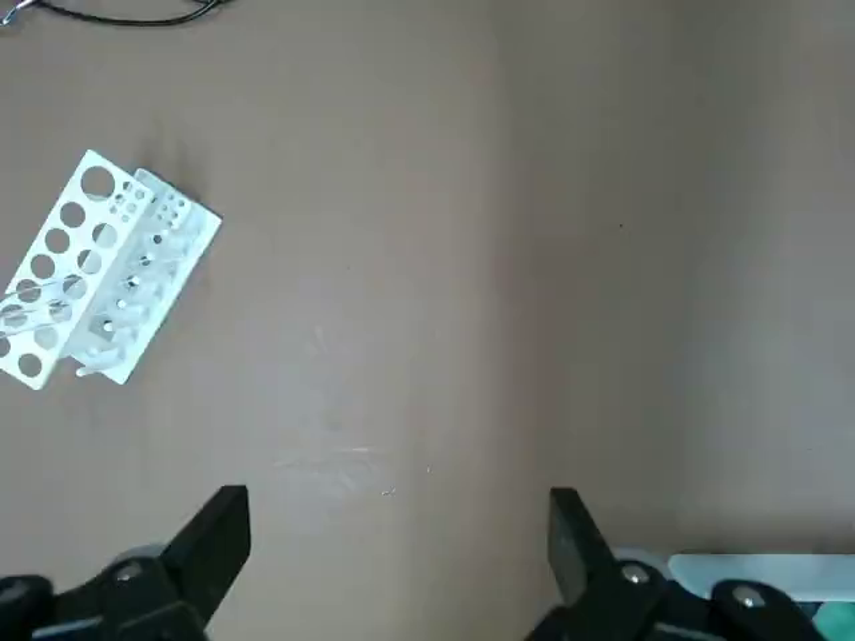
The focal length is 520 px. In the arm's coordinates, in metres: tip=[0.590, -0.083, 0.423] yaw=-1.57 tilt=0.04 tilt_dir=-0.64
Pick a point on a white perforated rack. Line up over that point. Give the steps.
White perforated rack: at (123, 239)
Where the gripper would land: (420, 337)
Gap right in the picture ≈ -0.267 m
Gap up in the picture ≈ 0.101 m
Picture right, in the arm's axes = (cos(yaw), sin(yaw)) = (cos(-1.57), sin(-1.57)) = (0.001, -1.000)
Picture up, in the arm's axes = (-sin(yaw), cos(yaw)) = (1.000, 0.001)
Move = gap right · picture right + gap up · picture up = -0.267 · (0.001, -1.000) + 0.101 · (1.000, 0.001) = (0.101, 0.267) m
New position = tip + move = (0.590, -0.083) + (0.101, 0.267) = (0.691, 0.184) m
Length of the move = √(0.101² + 0.267²) = 0.285 m
Lined up to begin with (within 0.02 m)? 0.285 ≥ 0.02, so no
